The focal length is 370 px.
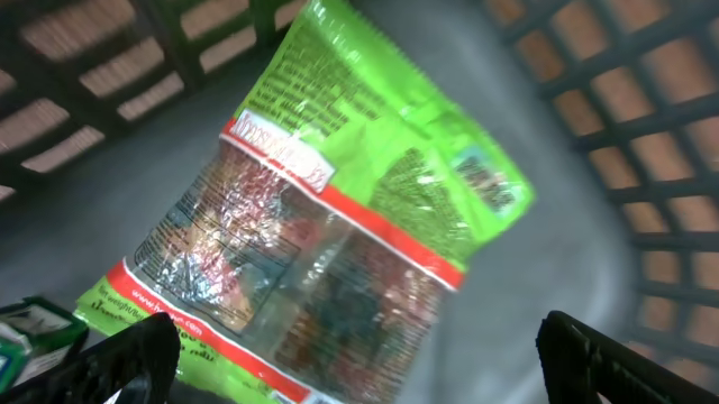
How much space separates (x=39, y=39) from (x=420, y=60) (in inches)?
6.14

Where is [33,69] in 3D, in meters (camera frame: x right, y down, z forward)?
(-0.090, -0.037, 0.099)

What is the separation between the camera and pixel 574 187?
0.675 feet

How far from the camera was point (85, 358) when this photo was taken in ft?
0.22

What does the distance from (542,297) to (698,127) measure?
0.347 ft

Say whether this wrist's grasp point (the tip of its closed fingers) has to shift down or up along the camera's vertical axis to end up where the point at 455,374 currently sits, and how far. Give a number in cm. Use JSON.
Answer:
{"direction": "down", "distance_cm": 5.5}

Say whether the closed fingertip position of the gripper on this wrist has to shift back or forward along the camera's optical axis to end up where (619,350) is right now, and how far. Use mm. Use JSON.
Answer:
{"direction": "back", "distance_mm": 25}

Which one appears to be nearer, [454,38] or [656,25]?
[656,25]

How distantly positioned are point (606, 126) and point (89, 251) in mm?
244

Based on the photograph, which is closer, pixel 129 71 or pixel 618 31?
pixel 129 71

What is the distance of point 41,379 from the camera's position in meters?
0.06

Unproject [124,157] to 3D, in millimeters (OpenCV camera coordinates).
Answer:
(-102, -20, 155)

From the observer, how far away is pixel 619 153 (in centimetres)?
18.0

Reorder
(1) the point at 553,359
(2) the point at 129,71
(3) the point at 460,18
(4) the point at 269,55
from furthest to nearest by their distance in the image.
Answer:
(3) the point at 460,18, (4) the point at 269,55, (2) the point at 129,71, (1) the point at 553,359

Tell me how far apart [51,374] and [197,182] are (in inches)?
4.04

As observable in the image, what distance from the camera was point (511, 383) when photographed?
0.19m

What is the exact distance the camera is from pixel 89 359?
68mm

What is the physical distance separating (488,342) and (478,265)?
1.62 inches

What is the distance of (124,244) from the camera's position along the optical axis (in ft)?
0.52

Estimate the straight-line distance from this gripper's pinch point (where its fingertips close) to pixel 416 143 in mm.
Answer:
96

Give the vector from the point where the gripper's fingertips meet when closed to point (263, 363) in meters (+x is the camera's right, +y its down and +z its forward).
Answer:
(-0.038, 0.030, 0.049)

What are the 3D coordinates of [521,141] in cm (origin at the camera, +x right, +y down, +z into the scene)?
(9.0, -3.4, 20.4)

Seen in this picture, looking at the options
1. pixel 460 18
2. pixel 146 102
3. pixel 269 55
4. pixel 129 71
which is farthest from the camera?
pixel 460 18

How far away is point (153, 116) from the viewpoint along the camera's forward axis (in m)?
0.15

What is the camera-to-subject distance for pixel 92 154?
5.77 inches

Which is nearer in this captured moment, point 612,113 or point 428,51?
point 612,113

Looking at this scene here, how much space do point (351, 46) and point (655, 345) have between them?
0.21 meters
